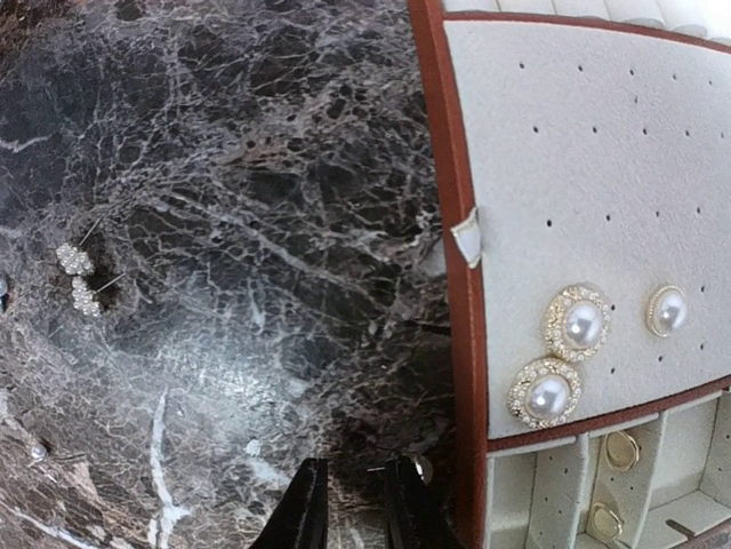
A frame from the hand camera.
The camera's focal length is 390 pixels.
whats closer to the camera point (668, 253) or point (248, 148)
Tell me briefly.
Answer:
Comparing how far point (668, 253) and point (248, 148) are from the camera, the nearer is point (668, 253).
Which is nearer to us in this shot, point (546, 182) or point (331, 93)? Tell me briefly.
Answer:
Between point (331, 93) and point (546, 182), the nearer to the camera turns out to be point (546, 182).
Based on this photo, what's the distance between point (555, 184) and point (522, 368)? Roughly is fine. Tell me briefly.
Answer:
Point (555, 184) and point (522, 368) are 37 mm apart.
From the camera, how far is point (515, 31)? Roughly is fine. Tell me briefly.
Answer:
Seen from the camera, point (515, 31) lies at a depth of 67 mm.
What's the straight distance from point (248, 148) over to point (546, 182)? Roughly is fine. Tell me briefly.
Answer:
distance from point (248, 148) to point (546, 182) is roughly 73 mm
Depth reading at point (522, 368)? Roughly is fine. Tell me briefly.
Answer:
From the viewpoint of this photo, point (522, 368) is 72 mm away.
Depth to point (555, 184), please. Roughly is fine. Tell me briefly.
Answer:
Point (555, 184) sits 69 mm from the camera.
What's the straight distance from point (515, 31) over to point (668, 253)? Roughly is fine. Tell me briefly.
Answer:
The distance from point (515, 31) to point (668, 253) is 59 mm.
